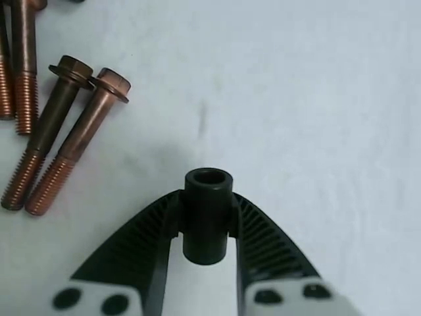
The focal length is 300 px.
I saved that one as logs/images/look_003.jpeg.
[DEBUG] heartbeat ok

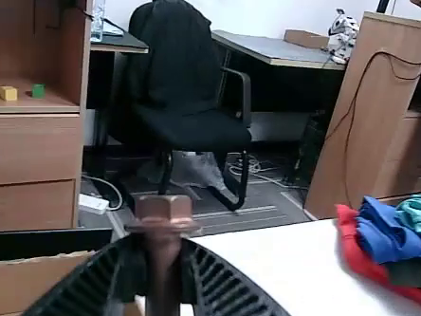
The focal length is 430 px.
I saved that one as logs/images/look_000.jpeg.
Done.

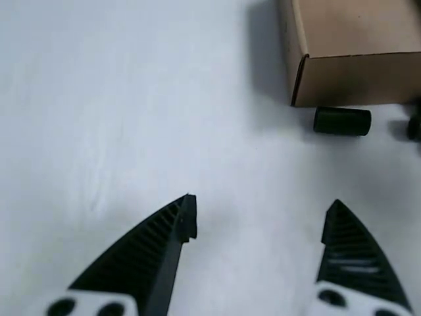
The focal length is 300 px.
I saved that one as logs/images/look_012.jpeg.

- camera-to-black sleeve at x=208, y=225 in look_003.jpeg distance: 12.1cm
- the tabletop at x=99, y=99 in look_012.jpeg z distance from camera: 25.6cm
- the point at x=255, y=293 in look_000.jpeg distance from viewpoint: 10.4cm
